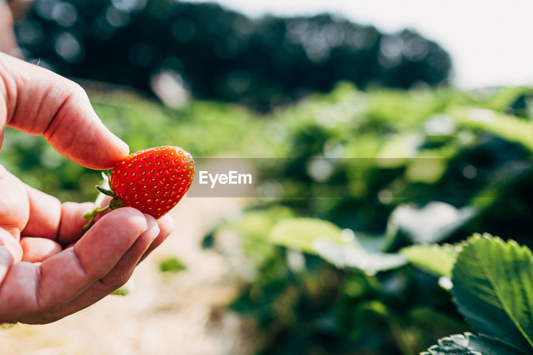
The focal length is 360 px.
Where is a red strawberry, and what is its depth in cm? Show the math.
Position in the image: (148, 181)
Opposite edges: (83, 216), (193, 161)
Apparent size = √((193 − 83)² + (216 − 161)²) = 123 px
Real size ≈ 4.6 cm
Depth = focal length × real size ÷ apparent size = 360 × 4.6 ÷ 123 = 13.5 cm
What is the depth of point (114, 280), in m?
0.119
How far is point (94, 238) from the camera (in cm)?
11.1
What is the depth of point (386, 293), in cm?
19.3
